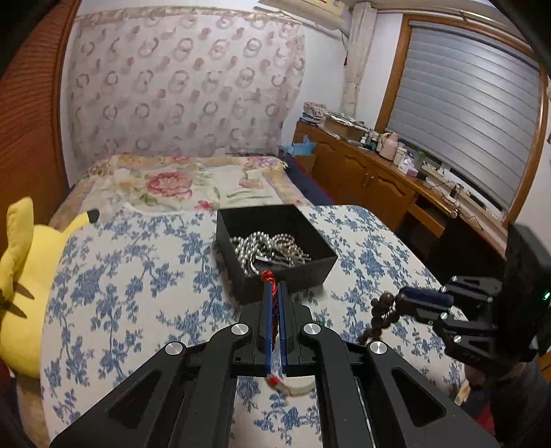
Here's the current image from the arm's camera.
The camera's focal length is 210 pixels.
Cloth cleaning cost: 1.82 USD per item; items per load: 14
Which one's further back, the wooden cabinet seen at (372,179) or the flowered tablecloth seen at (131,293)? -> The wooden cabinet.
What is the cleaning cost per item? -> 1.82 USD
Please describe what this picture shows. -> A black gripper reaches over a table covered with a blue-flowered cloth, where an open black box holds beaded or chain-like items, with a curtained window and wooden cabinets behind.
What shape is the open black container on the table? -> Rectangular, like a box
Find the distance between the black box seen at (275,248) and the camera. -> About 0.318 metres.
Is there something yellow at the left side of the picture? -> Yes, there is a yellow object at the left side.
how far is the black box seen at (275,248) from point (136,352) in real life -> About 0.237 metres.
